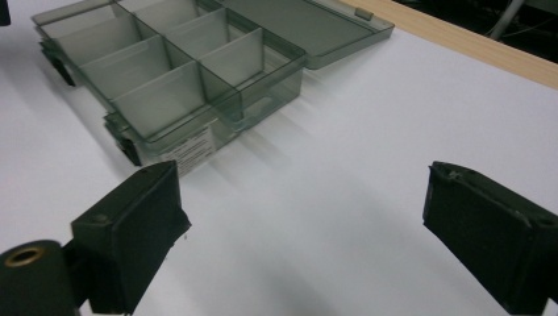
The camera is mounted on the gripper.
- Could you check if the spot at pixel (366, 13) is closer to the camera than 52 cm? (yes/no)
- yes
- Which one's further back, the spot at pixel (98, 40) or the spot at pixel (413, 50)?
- It would be the spot at pixel (413, 50).
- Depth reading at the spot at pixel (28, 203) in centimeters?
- It's roughly 17.9 cm from the lens.
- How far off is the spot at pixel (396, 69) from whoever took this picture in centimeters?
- Looks like 26.6 cm.
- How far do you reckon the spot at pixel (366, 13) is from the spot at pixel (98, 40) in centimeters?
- Somewhere around 26.7 cm.
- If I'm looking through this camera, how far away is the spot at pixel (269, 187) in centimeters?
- 18.8 cm or so.
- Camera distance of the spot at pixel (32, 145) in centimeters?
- Roughly 20.7 cm from the viewpoint.
